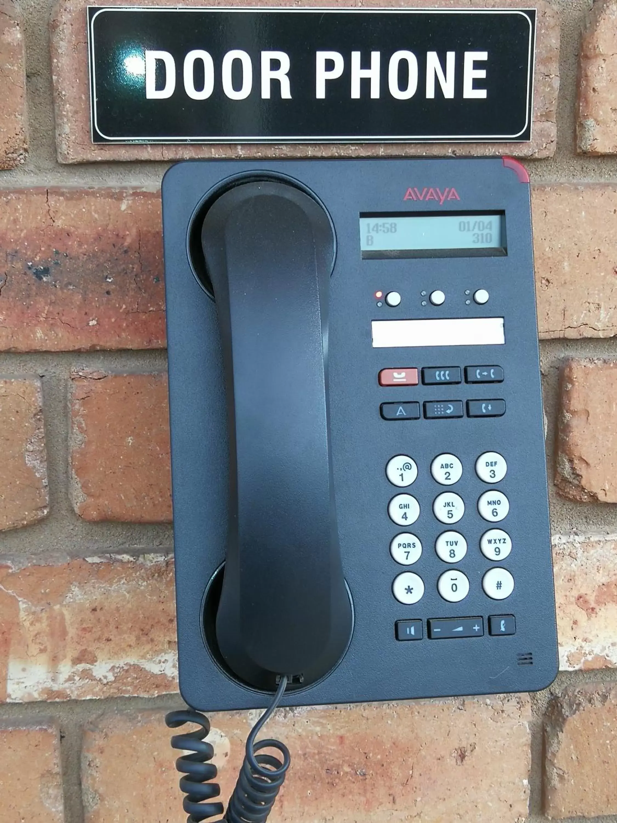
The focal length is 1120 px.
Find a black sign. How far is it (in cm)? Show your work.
Pixel: (308, 76)
Edge pixels: (91, 76), (532, 76)
Apparent span = 532 - 91 = 441 px
Actual span ~ 19.8 cm
Distance = focal length * actual span / apparent span = 1120 * 19.8 / 441 = 50.3 cm
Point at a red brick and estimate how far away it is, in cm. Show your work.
Pixel: (120, 448)
Edge pixels: (113, 375), (127, 520)
Apparent span = sqrt((127 - 113)**2 + (520 - 375)**2) = 146 px
Actual span ~ 6.7 cm
Distance = focal length * actual span / apparent span = 1120 * 6.7 / 146 = 51.4 cm
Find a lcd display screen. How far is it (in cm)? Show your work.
Pixel: (433, 234)
Edge pixels: (361, 236), (504, 234)
Apparent span = sqrt((504 - 361)**2 + (236 - 234)**2) = 143 px
Actual span ~ 6.0 cm
Distance = focal length * actual span / apparent span = 1120 * 6.0 / 143 = 47.0 cm
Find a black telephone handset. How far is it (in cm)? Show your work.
Pixel: (276, 435)
Edge pixels: (267, 184), (292, 682)
Apparent span = sqrt((292 - 267)**2 + (682 - 184)**2) = 499 px
Actual span ~ 19.7 cm
Distance = focal length * actual span / apparent span = 1120 * 19.7 / 499 = 44.2 cm
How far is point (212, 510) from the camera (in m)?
0.451
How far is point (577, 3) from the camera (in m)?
0.524
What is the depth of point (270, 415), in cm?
44.0
